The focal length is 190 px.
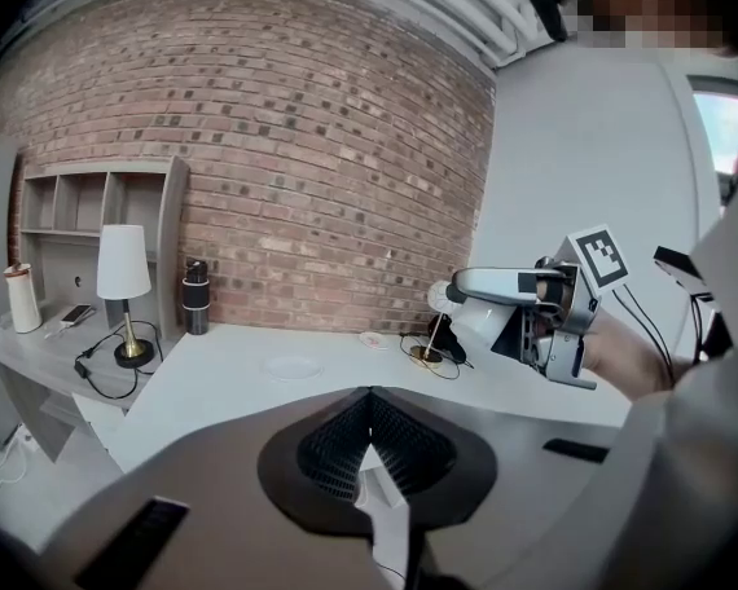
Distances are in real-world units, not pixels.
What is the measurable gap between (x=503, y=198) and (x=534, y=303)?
109.8cm

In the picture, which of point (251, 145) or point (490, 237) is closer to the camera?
point (251, 145)

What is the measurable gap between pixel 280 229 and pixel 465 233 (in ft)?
3.131

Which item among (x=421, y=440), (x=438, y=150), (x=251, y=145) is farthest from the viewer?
(x=438, y=150)

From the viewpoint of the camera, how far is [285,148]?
0.586 metres

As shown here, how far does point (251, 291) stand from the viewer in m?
0.695

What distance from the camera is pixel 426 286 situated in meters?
1.020

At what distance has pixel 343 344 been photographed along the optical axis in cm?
79.7

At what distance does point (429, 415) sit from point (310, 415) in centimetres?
5.1

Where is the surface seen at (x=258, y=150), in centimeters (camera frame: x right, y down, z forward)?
(-39.7, -52.0, 55.2)

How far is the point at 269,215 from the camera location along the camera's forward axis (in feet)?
2.110

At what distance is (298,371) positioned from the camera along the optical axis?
0.556 m

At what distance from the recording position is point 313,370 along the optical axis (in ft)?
1.913

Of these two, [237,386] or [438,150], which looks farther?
[438,150]

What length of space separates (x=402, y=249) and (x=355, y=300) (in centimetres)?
32.5

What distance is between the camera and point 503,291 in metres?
0.155

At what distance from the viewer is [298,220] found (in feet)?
2.260

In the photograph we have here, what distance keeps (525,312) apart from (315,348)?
0.675 metres

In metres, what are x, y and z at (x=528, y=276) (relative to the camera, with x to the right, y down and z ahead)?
(0.144, -0.017, 0.148)

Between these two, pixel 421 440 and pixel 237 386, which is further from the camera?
pixel 237 386

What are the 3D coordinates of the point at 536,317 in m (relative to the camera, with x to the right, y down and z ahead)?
(0.195, 0.027, 0.187)

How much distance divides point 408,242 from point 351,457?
2.952ft

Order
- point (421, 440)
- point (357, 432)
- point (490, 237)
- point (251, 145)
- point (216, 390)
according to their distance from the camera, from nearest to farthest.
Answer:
point (421, 440), point (357, 432), point (216, 390), point (251, 145), point (490, 237)
